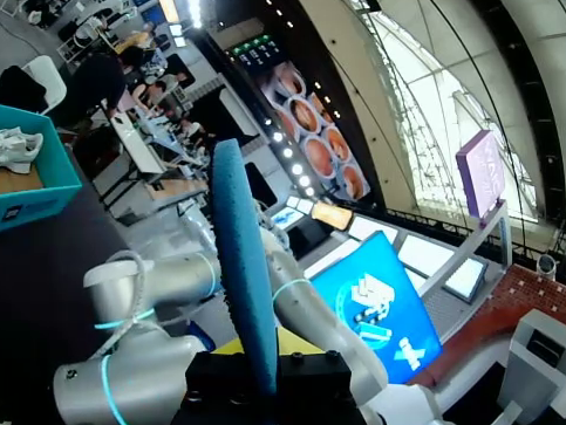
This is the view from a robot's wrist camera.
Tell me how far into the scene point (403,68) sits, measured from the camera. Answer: about 460.8cm
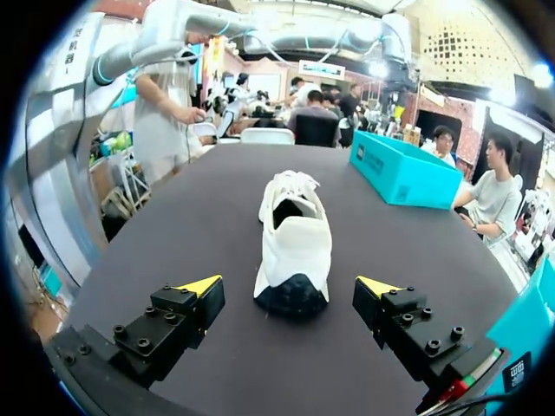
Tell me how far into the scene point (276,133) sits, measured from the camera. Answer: about 129.6cm
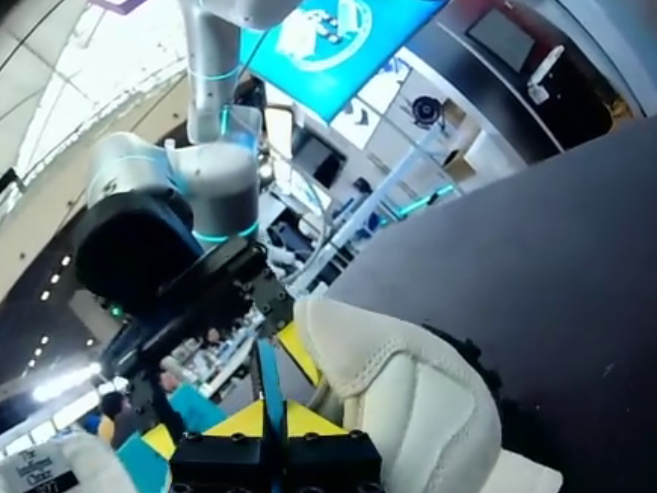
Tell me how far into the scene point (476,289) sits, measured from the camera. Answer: about 26.3cm
